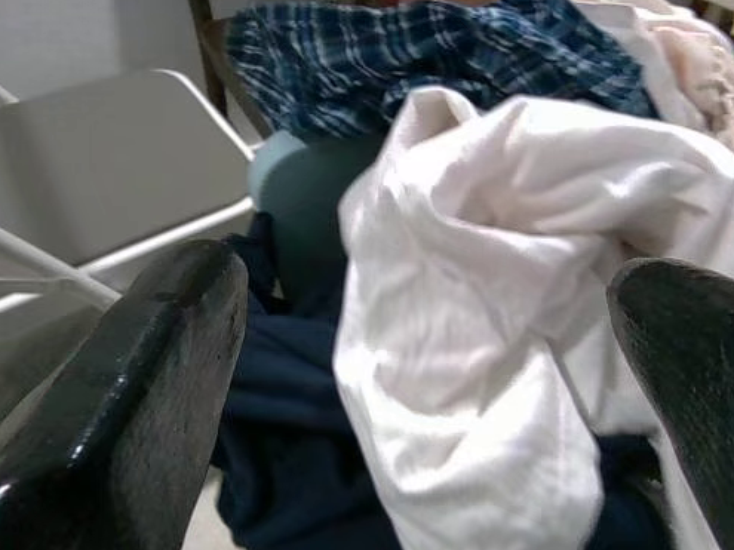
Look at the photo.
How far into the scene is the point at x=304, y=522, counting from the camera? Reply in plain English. In camera coordinates, the point at x=304, y=522 has a depth of 24cm.
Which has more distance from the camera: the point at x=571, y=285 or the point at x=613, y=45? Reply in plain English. Between the point at x=613, y=45 and the point at x=571, y=285, the more distant from the lens is the point at x=613, y=45.
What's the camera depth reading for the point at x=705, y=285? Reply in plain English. The depth of the point at x=705, y=285 is 8cm.
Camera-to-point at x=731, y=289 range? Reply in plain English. The image puts the point at x=731, y=289 at a depth of 8cm.
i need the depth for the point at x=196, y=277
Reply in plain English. Looking through the camera, the point at x=196, y=277 is about 8cm away.
